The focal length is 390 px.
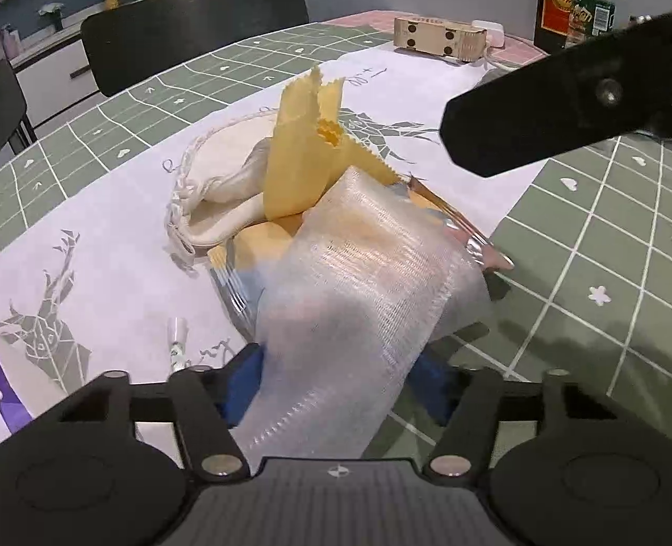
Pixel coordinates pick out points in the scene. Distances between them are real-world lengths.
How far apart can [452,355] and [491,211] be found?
10.3cm

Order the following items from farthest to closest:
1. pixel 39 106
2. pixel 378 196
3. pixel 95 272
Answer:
pixel 39 106
pixel 95 272
pixel 378 196

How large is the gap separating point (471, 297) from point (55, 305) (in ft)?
0.759

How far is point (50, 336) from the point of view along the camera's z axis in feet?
0.588

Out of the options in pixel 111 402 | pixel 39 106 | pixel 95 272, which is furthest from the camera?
pixel 39 106

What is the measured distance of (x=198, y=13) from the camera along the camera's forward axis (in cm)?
51.3

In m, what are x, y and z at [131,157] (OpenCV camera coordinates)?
(-0.185, -0.103, 0.306)

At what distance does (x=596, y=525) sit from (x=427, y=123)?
0.304 metres

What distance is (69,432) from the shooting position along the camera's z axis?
6.0 cm

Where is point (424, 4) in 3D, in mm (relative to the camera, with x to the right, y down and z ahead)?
(168, -508, 599)

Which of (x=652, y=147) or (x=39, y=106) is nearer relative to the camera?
(x=652, y=147)

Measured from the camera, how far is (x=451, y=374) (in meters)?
0.103

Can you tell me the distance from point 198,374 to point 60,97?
186.6 cm

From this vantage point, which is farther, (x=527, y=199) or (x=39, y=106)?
(x=39, y=106)

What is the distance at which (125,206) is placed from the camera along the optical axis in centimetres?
25.5

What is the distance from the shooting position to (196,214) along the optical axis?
21.6cm

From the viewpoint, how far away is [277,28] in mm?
590

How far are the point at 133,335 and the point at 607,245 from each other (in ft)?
0.892

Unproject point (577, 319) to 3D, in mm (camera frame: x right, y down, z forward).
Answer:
(118, 24, 164)

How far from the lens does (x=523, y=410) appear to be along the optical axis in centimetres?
8.3

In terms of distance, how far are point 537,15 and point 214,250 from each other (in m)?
0.560

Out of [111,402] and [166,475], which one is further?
[111,402]

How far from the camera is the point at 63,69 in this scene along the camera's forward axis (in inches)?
48.04
